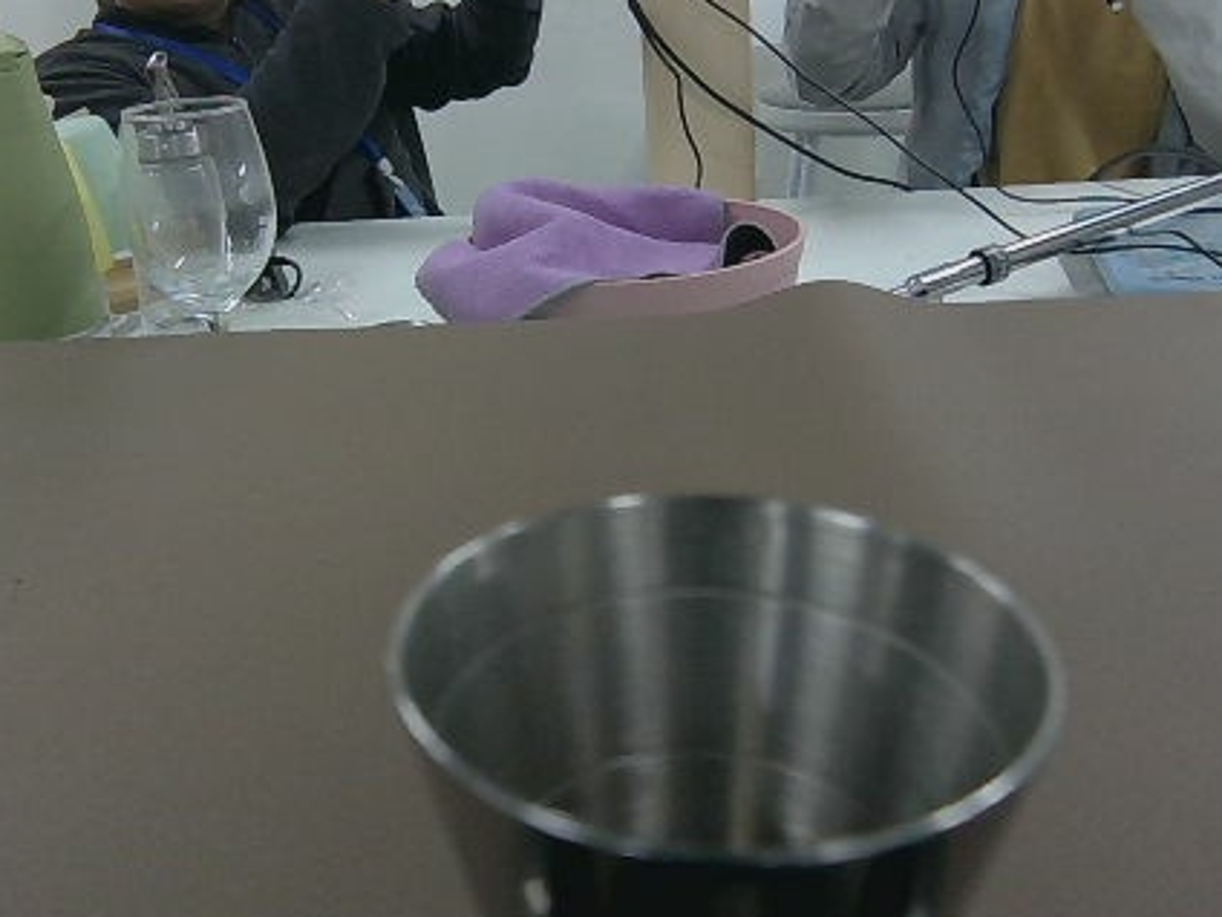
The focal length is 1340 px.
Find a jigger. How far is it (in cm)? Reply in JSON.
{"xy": [727, 733], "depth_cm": 22.4}
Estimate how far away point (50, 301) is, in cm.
67.6
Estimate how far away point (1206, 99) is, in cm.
113.3
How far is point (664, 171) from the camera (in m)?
1.15
